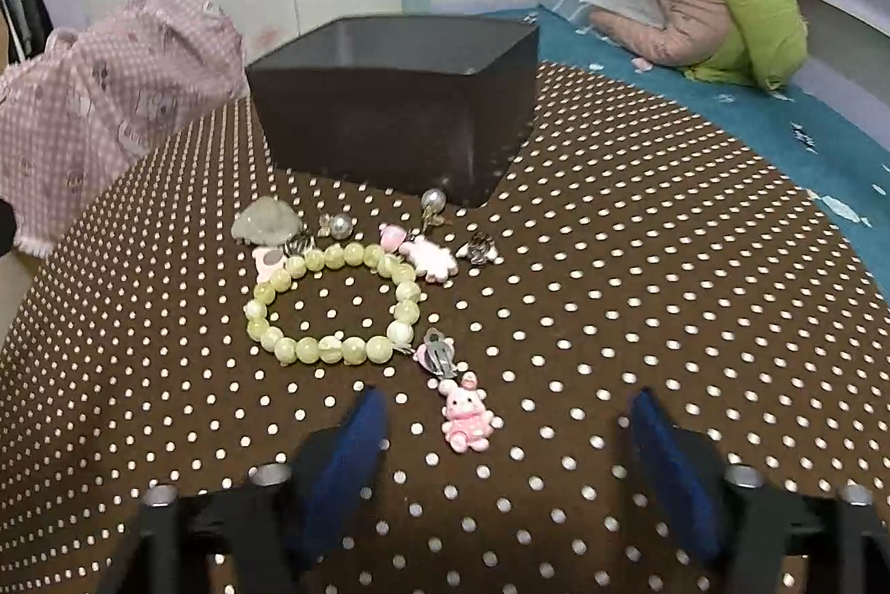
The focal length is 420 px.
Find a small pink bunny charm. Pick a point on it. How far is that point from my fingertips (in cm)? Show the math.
Where the fingertips would meet: at (510, 400), depth ≈ 12.9 cm
Small pink bunny charm: at (467, 429), depth ≈ 12.7 cm
Ahead = object depth - fingertip depth = 12.7 - 12.9 = -0.2 cm
Right of the fingertips ≈ -1.4 cm
Down from the fingertips ≈ 0.9 cm
Distance = √(ahead² + right² + down²) = √((-0.2)² + (-1.4)² + 0.9²) = 1.7 cm
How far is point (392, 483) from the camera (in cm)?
11.6
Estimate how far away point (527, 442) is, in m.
0.127
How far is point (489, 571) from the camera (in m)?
0.100
